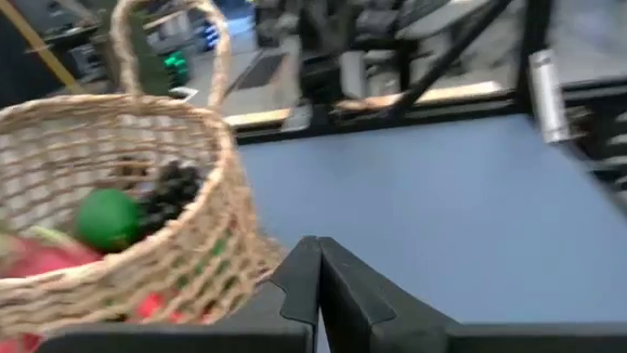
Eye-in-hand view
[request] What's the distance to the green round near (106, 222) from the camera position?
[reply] About 350 millimeters from the camera.
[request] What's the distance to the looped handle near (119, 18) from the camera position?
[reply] About 324 millimeters from the camera.
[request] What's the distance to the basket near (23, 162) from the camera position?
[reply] About 379 millimeters from the camera.
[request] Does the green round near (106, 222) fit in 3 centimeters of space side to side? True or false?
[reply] false
